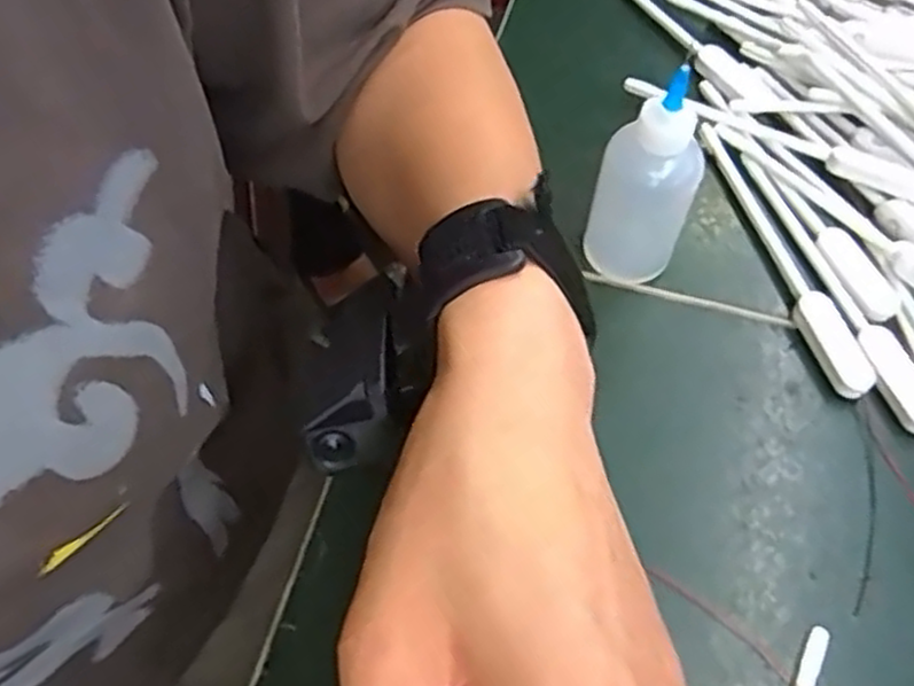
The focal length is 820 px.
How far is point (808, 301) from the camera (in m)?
0.354
